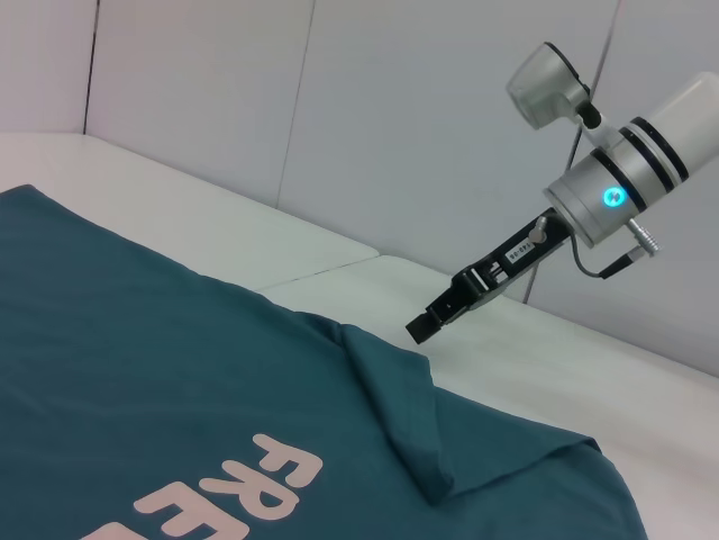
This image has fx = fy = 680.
Prompt: Distance from the shirt at (135, 371) to the point at (565, 125)? A rough figure will do. Reply in plain English.
Response: The distance from the point at (565, 125) to the shirt at (135, 371) is 56cm.

Prompt: How much deeper does the pale panelled wall at (337, 101) sit in the image than the point at (624, 289)? A rough figure will do. Reply in plain English.
Response: Along the optical axis, the pale panelled wall at (337, 101) is offset behind the point at (624, 289) by 14cm.

Prompt: Checking: how far is the shirt at (135, 371) from my camera right now? A rough figure will do. Reply in plain English.
Response: The estimated depth of the shirt at (135, 371) from the camera is 46cm.

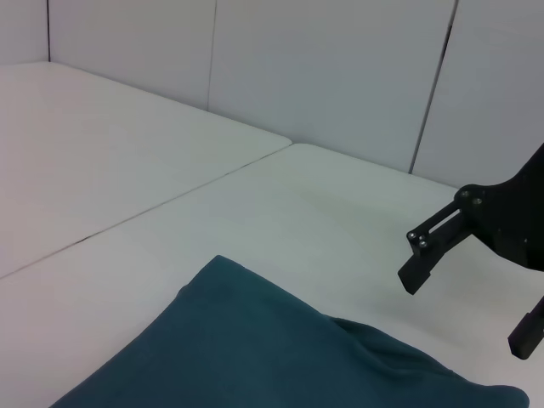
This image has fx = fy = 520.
Prompt: Distance from the shirt at (256, 348) to the point at (462, 252)? A rough figure will do. Reply in plain English.
Response: The distance from the point at (462, 252) to the shirt at (256, 348) is 31cm.

Prompt: Checking: how far is the shirt at (256, 348) from my camera right now? A rough figure will do. Reply in plain English.
Response: The estimated depth of the shirt at (256, 348) from the camera is 38cm.

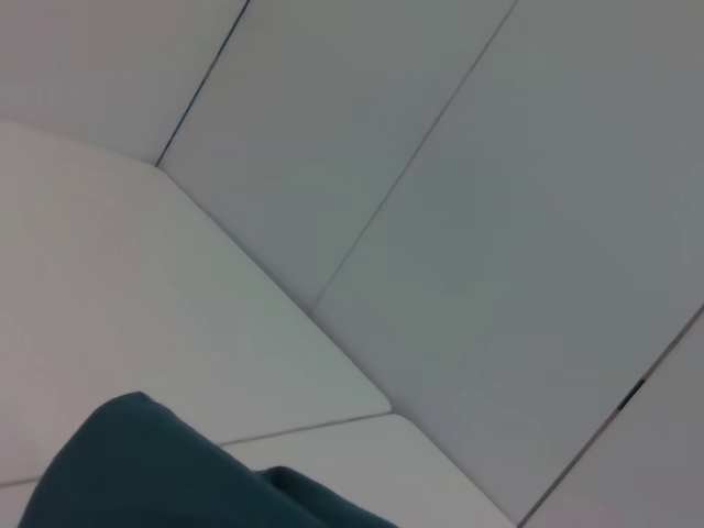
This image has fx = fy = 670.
Prompt: Distance from the point at (491, 281) to the point at (639, 466)? A rough figure will do. Reply in plain English.
Response: The distance from the point at (639, 466) to the point at (491, 281) is 25cm.

Prompt: Checking: how far is the point at (661, 100) from my camera right now? A rough figure will do. Reply in plain English.
Response: The estimated depth of the point at (661, 100) from the camera is 73cm.

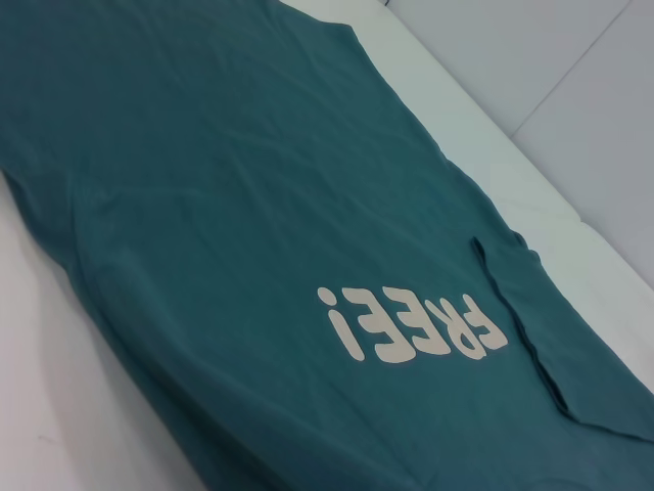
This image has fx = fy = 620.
Prompt: Distance from the shirt at (255, 205) to the point at (619, 49)? A rough figure will do. Reply in plain English.
Response: The distance from the point at (619, 49) to the shirt at (255, 205) is 74cm.

Prompt: Checking: how far is the shirt at (255, 205) from my camera right now? A rough figure will do. Reply in plain English.
Response: The estimated depth of the shirt at (255, 205) from the camera is 38cm.

